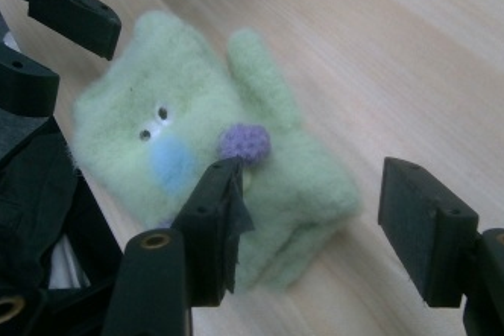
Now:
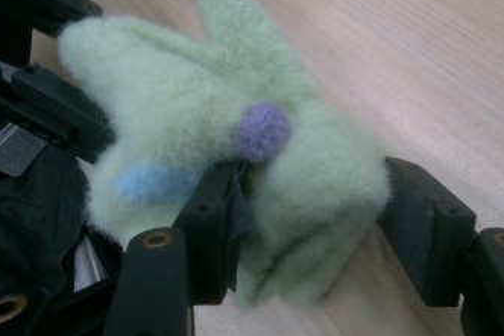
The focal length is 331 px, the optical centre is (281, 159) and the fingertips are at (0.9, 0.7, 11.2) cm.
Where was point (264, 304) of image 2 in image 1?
[244, 293]
